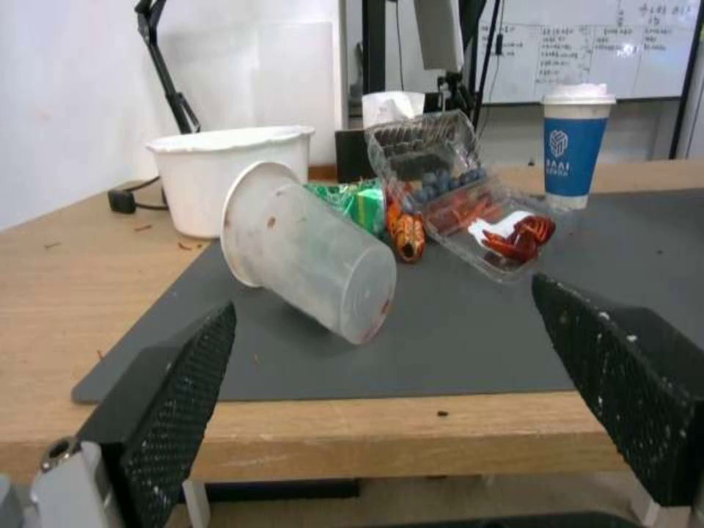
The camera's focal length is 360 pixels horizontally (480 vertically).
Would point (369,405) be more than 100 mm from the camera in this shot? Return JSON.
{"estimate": true}

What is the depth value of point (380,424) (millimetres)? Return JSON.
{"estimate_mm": 199}

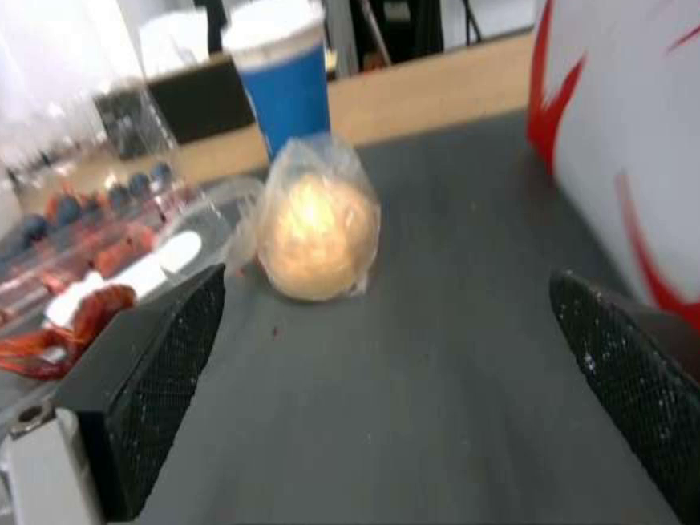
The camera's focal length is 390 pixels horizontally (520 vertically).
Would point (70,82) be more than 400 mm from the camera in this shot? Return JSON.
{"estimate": true}

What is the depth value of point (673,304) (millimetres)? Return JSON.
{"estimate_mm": 147}

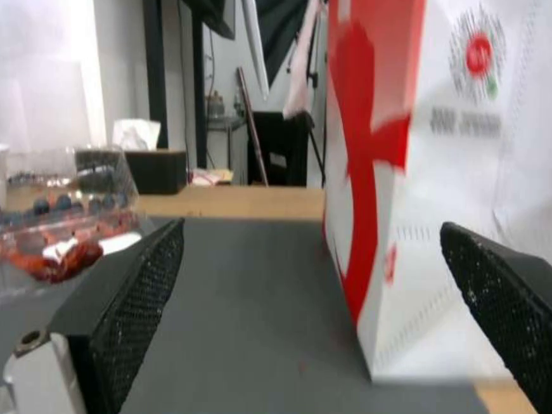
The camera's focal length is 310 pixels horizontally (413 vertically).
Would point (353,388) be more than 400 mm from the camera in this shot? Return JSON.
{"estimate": false}

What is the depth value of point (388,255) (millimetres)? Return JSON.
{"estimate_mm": 219}

